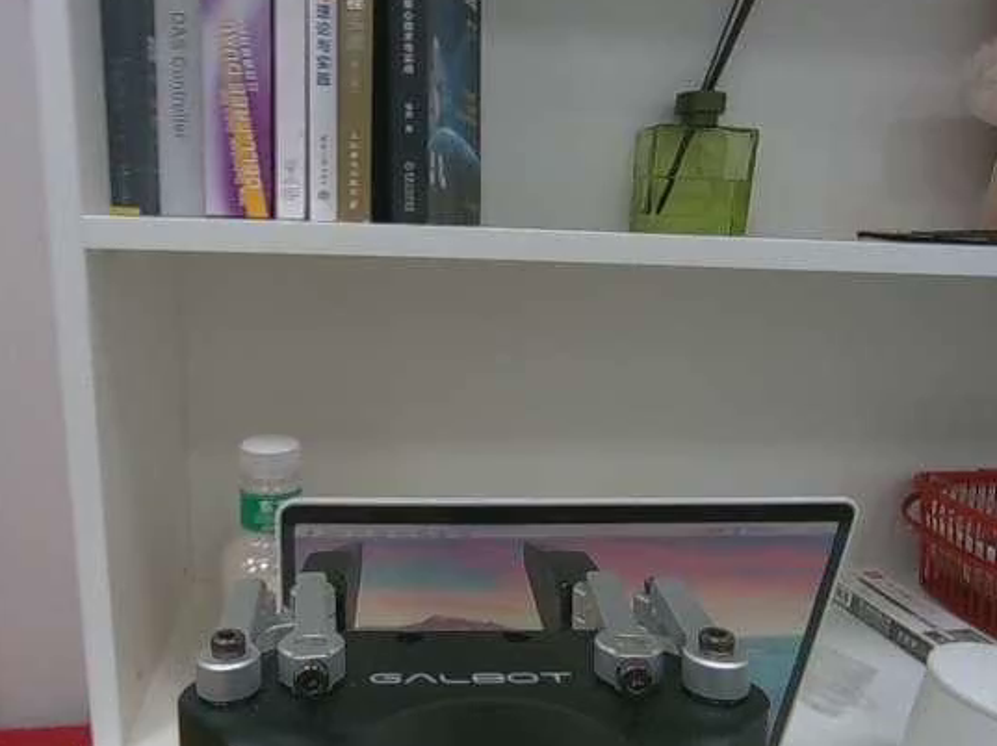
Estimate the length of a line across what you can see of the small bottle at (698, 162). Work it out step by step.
Physical span ≈ 9.5 cm
Endpoints: (635, 158), (753, 167)
Apparent span = √((753 − 635)² + (167 − 158)²) = 118 px
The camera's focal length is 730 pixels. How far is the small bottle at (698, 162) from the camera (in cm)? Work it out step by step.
Distance = focal length × physical span ÷ apparent span = 730 × 9.5 ÷ 118 = 58.8 cm
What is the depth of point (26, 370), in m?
0.634
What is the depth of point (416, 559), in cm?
35.4
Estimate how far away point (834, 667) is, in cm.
57.1
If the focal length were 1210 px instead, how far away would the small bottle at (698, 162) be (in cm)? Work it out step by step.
Distance = focal length × physical span ÷ apparent span = 1210 × 9.5 ÷ 118 = 97.4 cm
